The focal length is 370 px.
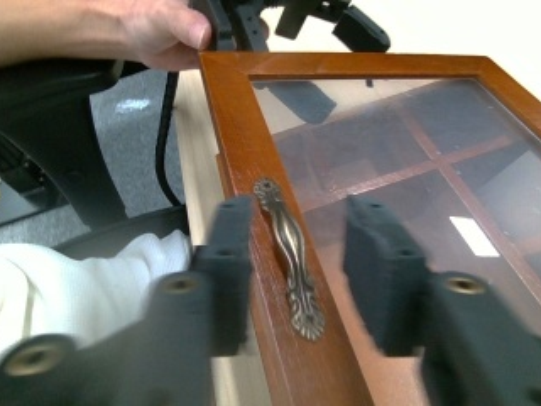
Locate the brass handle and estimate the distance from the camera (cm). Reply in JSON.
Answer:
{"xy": [289, 257], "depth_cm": 11.8}

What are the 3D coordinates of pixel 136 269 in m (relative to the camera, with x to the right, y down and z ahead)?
(-0.134, 0.067, 0.365)

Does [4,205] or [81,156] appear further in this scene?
[4,205]

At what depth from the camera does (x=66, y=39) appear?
0.324 m

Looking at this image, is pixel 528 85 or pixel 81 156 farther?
pixel 81 156

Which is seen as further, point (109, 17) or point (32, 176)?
point (32, 176)

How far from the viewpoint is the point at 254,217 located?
0.461ft

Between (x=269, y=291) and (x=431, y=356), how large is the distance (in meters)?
0.046

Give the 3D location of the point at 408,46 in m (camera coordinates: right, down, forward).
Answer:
(0.139, -0.158, 0.371)

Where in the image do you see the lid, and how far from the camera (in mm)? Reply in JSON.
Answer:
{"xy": [244, 144], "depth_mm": 176}

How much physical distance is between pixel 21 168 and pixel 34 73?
118.8 cm

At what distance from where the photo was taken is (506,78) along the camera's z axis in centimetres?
25.3

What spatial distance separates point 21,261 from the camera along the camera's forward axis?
32.5 cm

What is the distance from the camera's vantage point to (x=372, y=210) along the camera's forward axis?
10.6 centimetres

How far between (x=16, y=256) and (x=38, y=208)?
120.5cm

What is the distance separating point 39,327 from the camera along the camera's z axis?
0.278 m

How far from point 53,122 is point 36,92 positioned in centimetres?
5.6

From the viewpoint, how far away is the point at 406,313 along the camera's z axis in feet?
0.278

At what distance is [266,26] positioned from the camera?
24.6 cm
